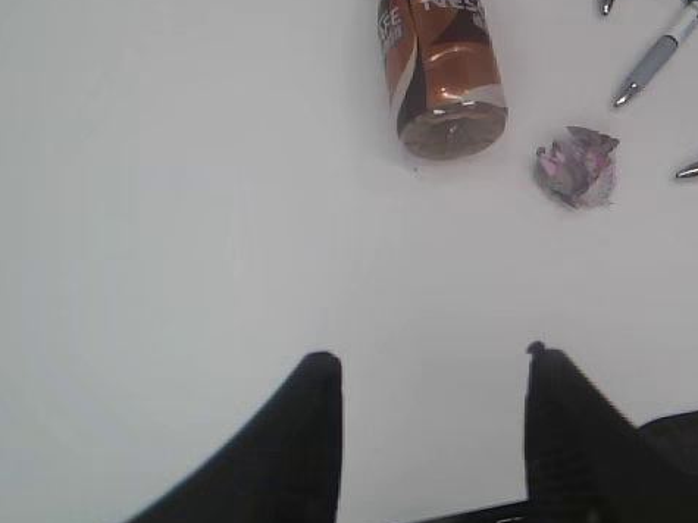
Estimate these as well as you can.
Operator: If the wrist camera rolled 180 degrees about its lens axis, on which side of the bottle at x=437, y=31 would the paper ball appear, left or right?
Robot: Left
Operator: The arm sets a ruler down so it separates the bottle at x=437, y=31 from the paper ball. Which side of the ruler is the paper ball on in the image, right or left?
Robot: Right
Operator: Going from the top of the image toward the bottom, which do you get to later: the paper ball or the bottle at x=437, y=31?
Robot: The paper ball
